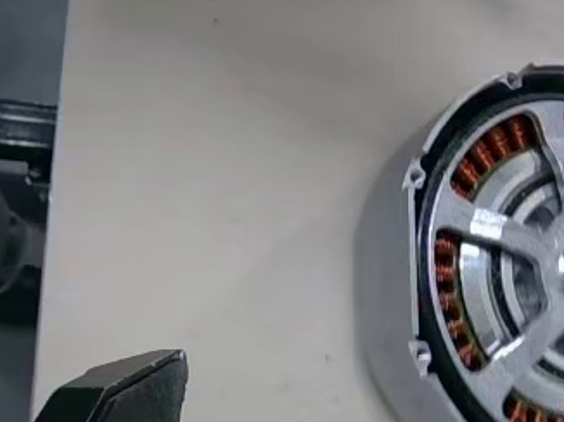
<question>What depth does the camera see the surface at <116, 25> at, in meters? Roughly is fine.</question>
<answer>0.16 meters</answer>
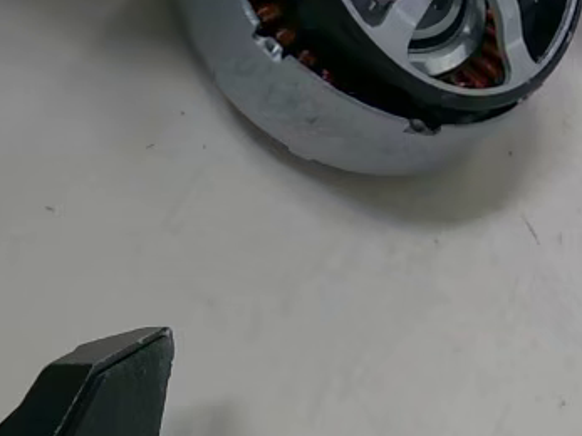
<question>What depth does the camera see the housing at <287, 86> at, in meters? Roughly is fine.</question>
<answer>0.15 meters</answer>
